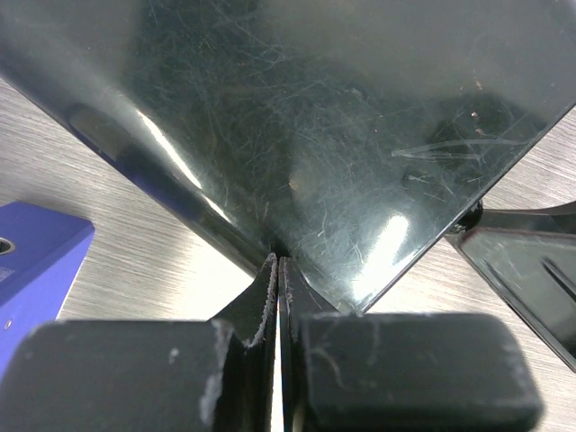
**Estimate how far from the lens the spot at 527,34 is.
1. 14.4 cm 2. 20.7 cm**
1

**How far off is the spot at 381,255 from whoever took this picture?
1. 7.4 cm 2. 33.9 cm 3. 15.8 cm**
3

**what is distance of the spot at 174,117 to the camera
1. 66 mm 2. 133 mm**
2

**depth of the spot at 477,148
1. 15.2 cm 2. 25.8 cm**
1

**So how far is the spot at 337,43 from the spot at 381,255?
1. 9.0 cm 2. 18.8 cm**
1

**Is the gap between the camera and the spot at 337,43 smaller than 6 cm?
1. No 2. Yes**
1

